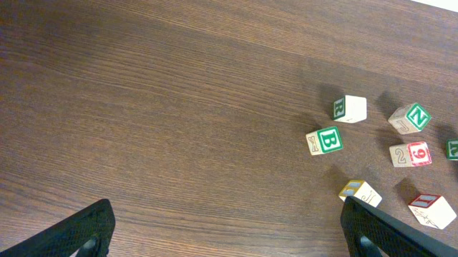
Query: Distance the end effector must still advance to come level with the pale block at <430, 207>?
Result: 0.15 meters
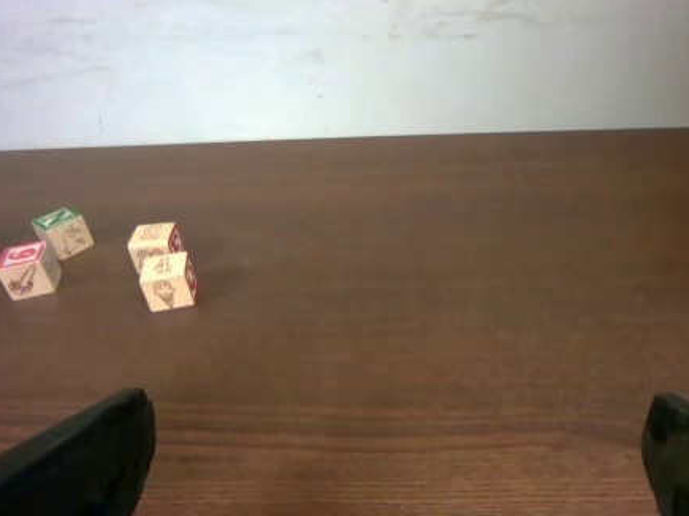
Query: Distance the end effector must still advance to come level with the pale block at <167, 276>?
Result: 0.24 meters
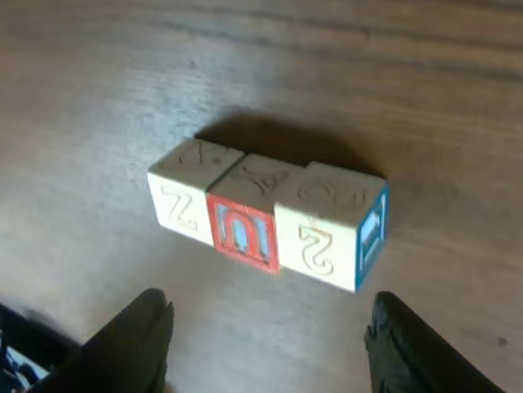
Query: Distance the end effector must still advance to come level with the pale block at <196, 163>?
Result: 0.10 meters
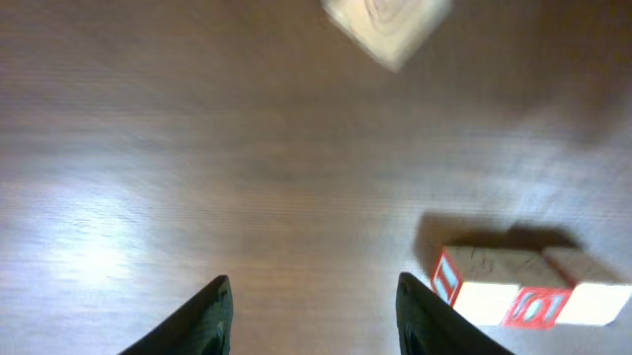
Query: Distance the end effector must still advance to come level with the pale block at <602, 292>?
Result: 0.05 meters
